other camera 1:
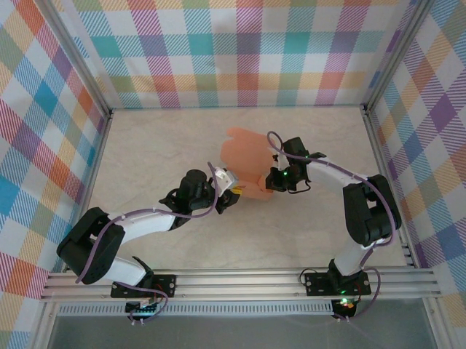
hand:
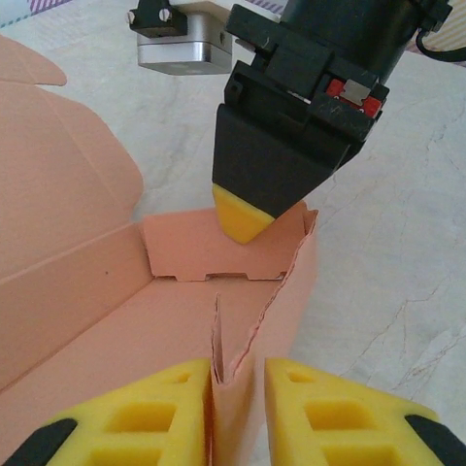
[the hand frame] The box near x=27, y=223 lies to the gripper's left.
